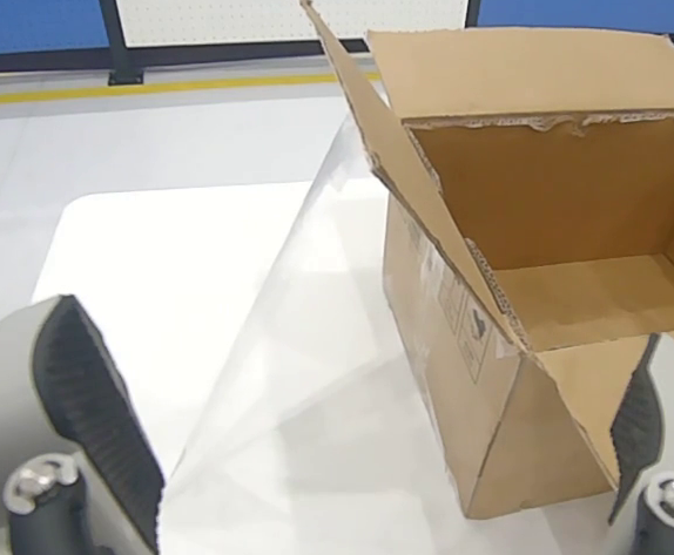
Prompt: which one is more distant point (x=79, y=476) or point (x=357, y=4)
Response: Point (x=357, y=4) lies farther out.

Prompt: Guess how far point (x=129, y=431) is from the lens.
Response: That's 11.1 centimeters.

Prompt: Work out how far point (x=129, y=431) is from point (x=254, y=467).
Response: I get 28.7 centimeters.

